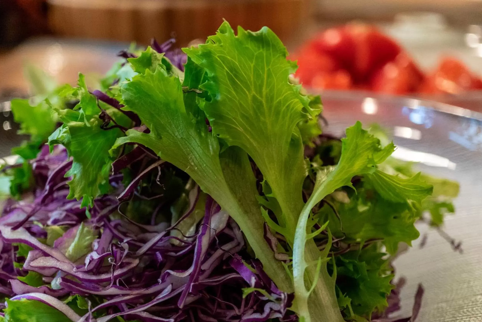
- Work out how far the frilly lettuce leaf at column 197, row 150 is from the blurred red tomato slice at column 453, row 79.
- 39.4 centimeters
- The frilly lettuce leaf at column 197, row 150 nearer to the lens than the blurred red tomato slice at column 453, row 79? (Y/N)
- Y
- Estimate the distance from the camera to the green lettuce leaf at column 304, row 266.
- 26.4 centimeters
- Quick one: depth of the surface at column 78, row 214?
- 31.1 centimeters
